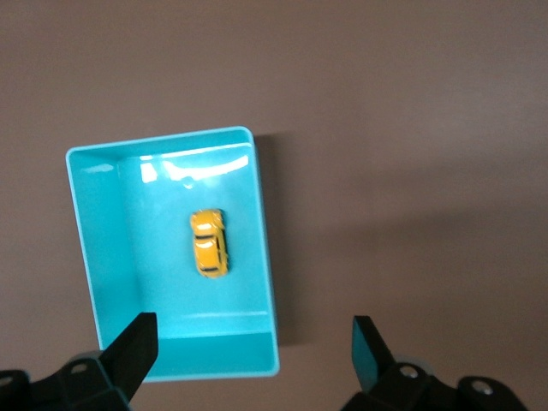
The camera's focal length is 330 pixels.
<question>Thinking about the actual objects, which is larger, the yellow beetle car or the teal bin @ (x=138, y=188)?</question>
<answer>the teal bin</answer>
<question>Which direction must the teal bin @ (x=138, y=188) be moved, horizontally, to be centred in the photograph?</question>
<answer>right</answer>
<question>Given the location of the teal bin @ (x=138, y=188), what camera-frame translation (left/right, up/down, forward/back) would bring the yellow beetle car @ (x=206, y=222) to it?</question>
<answer>114 mm to the left, 51 mm up and 29 mm forward</answer>
